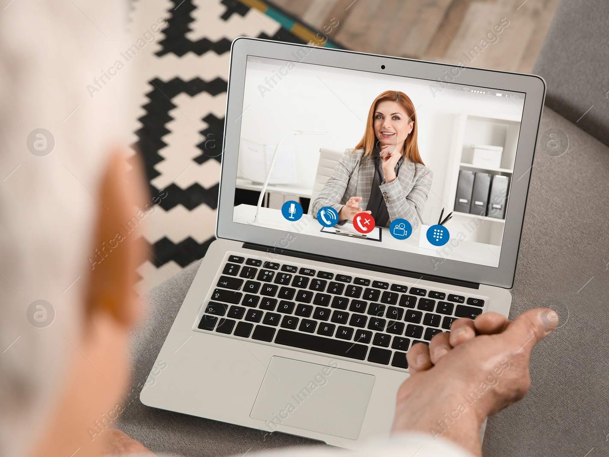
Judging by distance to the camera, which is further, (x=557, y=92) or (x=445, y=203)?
(x=557, y=92)

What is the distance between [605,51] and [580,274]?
43 cm

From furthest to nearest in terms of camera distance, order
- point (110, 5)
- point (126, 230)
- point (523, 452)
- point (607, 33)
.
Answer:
point (607, 33) → point (523, 452) → point (126, 230) → point (110, 5)

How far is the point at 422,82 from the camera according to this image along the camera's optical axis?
2.24ft

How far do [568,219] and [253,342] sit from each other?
1.99ft

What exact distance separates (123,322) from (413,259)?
0.46 meters

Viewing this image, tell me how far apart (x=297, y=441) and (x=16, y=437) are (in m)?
0.41

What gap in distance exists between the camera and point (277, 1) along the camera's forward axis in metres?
2.11

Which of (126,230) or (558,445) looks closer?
(126,230)

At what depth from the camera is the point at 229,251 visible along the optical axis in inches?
30.3

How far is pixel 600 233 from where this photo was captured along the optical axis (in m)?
0.83

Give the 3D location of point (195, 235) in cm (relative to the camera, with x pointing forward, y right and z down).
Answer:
(157, -37, 2)

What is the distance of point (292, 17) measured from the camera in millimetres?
2040

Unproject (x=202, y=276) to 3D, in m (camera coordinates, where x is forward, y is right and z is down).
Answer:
(0.74, -0.16, 0.08)

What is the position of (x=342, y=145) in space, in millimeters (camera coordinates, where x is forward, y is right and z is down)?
(715, 58, -126)

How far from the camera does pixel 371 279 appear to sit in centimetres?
73

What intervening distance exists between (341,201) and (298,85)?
0.61ft

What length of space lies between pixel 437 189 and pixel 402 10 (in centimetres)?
161

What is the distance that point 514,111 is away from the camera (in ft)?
2.18

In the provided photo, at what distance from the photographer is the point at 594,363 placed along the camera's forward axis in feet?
2.19

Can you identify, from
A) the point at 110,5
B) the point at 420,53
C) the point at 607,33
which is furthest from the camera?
the point at 420,53

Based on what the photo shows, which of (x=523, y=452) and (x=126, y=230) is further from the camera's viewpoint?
(x=523, y=452)

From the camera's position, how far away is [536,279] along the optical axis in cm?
77
